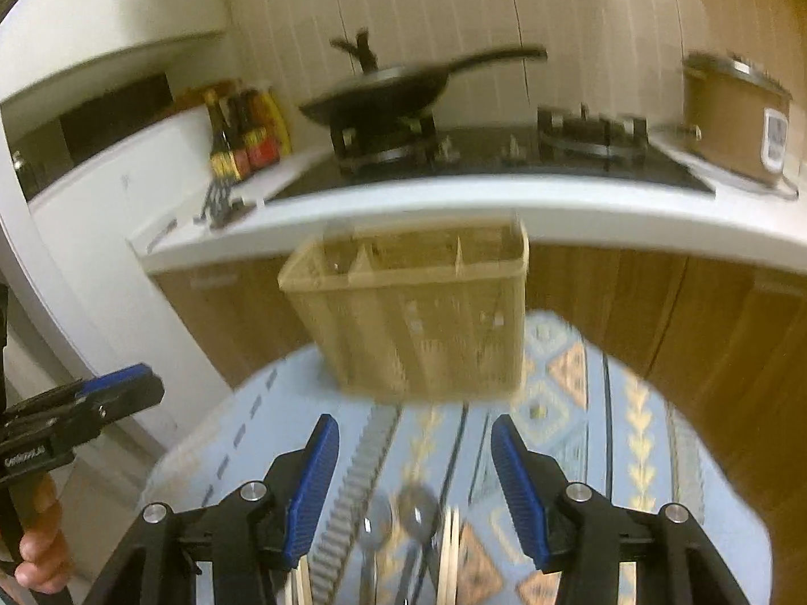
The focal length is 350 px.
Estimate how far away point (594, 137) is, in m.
0.483
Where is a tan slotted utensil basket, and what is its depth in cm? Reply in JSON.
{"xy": [417, 312], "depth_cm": 24.6}
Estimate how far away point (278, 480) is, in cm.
8.1
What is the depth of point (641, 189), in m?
0.360
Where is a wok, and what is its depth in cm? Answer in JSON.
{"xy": [395, 91], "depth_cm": 47.4}
